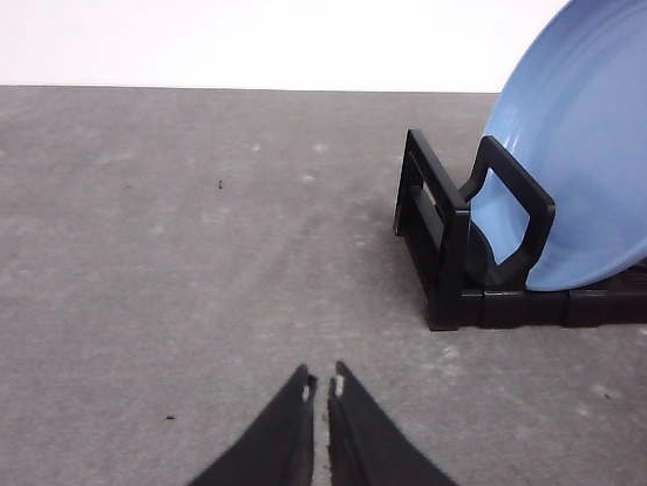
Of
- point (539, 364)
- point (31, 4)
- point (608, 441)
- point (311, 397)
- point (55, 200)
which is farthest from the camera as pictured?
point (31, 4)

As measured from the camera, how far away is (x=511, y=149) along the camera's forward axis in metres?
0.396

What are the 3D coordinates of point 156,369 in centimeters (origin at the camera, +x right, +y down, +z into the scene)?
(-8.7, 6.6, 27.7)

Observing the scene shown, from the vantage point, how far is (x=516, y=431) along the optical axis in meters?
0.254

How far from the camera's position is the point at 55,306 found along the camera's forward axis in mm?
317

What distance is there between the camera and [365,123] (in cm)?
61.4

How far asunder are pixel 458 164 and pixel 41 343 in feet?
1.295

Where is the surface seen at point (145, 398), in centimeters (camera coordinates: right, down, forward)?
(-8.7, 7.6, 26.0)

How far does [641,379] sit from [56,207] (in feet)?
1.361

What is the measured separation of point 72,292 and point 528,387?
0.270 m

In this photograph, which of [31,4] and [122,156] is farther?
[31,4]

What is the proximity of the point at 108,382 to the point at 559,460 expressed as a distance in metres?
0.219

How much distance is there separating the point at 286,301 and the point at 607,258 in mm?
180

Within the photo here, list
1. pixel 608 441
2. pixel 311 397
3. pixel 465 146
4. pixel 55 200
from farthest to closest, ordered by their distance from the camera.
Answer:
pixel 465 146, pixel 55 200, pixel 608 441, pixel 311 397

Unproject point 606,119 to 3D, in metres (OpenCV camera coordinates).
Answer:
(0.173, -0.076, 0.329)

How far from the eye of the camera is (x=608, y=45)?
0.342 metres

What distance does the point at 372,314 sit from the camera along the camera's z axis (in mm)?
323

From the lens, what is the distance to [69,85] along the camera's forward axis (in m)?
0.692

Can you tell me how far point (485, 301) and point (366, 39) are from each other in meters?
0.479

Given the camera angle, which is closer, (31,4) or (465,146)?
(465,146)

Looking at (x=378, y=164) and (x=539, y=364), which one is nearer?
(x=539, y=364)

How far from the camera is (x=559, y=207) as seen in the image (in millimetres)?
344

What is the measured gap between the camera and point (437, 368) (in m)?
0.287
